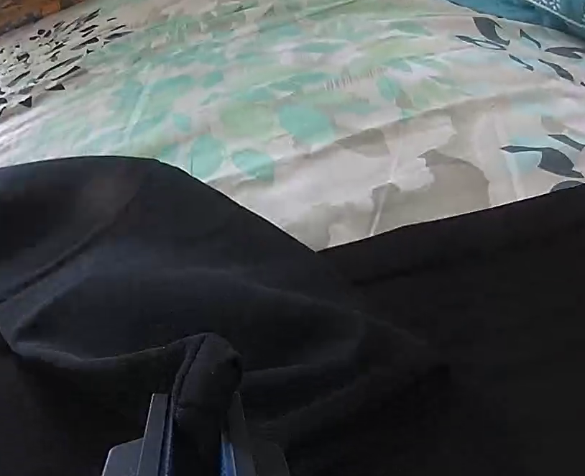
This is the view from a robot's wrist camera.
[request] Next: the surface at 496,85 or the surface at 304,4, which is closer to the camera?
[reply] the surface at 496,85
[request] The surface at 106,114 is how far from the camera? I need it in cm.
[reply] approximately 40.1cm
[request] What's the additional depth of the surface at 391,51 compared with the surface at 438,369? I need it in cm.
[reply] approximately 21.3cm
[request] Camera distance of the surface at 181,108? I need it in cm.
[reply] approximately 36.9cm
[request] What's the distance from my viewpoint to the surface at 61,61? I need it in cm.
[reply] approximately 58.1cm
